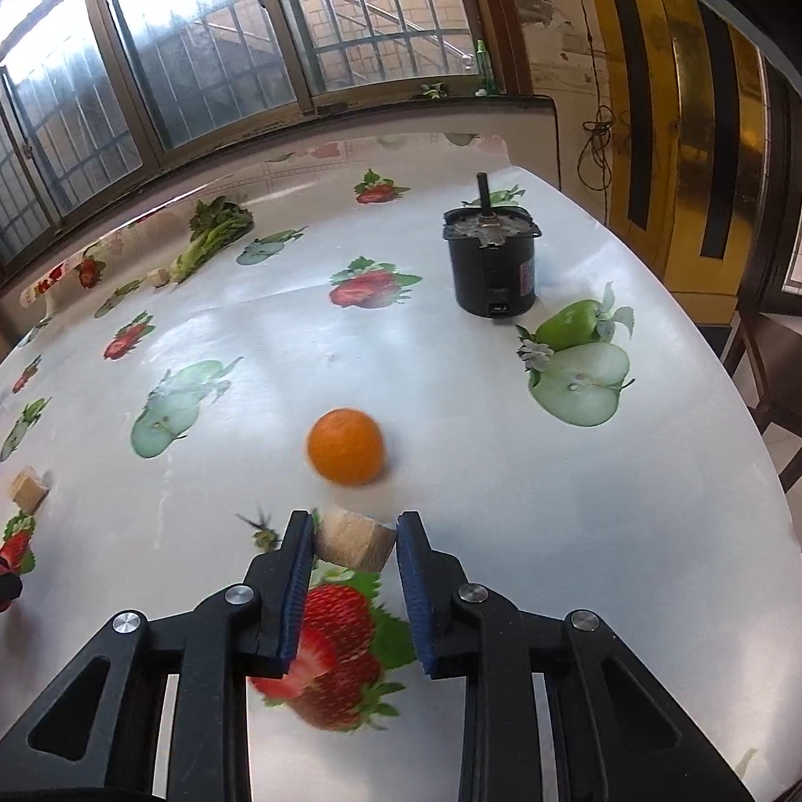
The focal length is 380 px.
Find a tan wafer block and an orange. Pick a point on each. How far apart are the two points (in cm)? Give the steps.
Tan wafer block: at (354, 546), depth ~ 10.9 cm
Orange: at (346, 445), depth ~ 15.9 cm
Difference in the image plane ~ 2.8 cm
Depth difference = 15.9 - 10.9 = 5.0 cm
Total distance = sqrt(difference in the image plane**2 + depth difference**2) = sqrt(2.8**2 + 5.0**2) = 5.7 cm
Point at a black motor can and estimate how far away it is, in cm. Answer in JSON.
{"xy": [493, 266], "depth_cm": 20.4}
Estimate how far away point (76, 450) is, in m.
0.254
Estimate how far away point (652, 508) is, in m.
0.125
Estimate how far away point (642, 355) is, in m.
0.155
